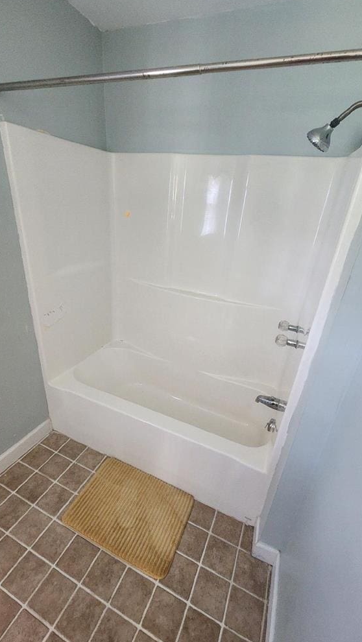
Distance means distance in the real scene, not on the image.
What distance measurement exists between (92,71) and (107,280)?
1.21m

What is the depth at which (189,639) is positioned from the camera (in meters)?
0.94

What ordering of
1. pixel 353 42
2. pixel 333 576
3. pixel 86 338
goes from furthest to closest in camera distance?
pixel 86 338 > pixel 353 42 > pixel 333 576

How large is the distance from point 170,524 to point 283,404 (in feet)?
2.68

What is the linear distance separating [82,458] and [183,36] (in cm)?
239

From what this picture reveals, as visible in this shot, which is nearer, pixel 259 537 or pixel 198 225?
pixel 259 537

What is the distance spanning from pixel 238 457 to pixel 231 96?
1.79m

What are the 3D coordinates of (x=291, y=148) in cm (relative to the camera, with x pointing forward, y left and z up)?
(136, -56, 88)

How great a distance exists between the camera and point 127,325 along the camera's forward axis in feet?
6.88

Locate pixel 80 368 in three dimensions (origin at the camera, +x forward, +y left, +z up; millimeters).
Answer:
(1797, 691, -327)

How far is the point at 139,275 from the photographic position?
1.92 m

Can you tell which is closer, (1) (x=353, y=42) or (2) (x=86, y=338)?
(1) (x=353, y=42)

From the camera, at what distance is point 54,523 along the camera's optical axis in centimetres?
125

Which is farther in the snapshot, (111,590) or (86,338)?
(86,338)

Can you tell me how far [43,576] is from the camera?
1063mm

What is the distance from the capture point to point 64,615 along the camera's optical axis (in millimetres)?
968

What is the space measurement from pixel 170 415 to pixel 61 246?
1283 mm

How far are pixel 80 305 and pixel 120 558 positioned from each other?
136 cm

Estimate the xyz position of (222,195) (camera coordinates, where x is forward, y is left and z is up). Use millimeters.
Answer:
(1539, -238, 726)

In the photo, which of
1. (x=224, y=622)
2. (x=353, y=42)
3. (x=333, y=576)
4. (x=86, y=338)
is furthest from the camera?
(x=86, y=338)

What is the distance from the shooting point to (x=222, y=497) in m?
1.31

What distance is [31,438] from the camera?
1.60 metres

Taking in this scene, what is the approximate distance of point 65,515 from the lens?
1.28 meters
